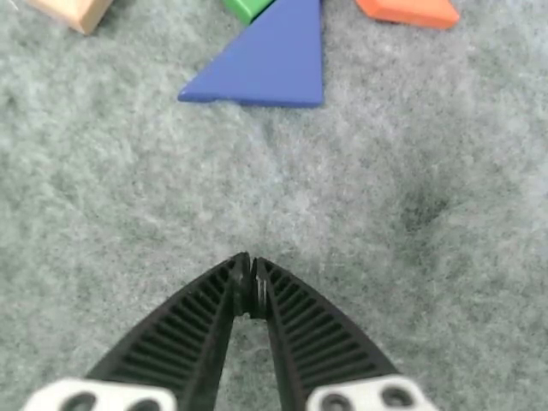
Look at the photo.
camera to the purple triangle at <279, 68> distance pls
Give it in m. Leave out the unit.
0.131
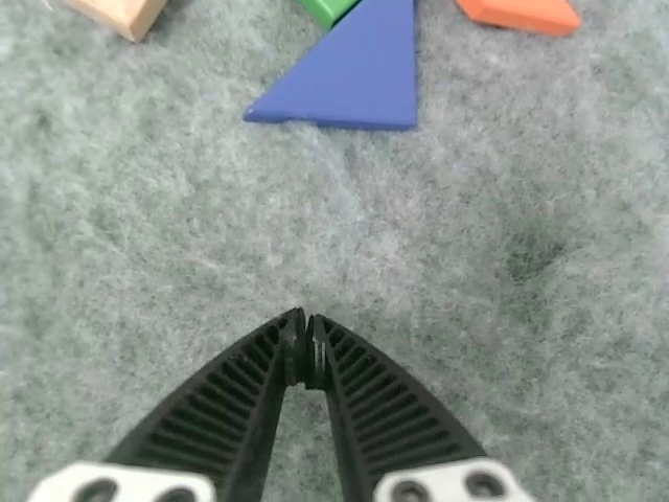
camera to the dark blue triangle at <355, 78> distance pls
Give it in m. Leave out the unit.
0.132
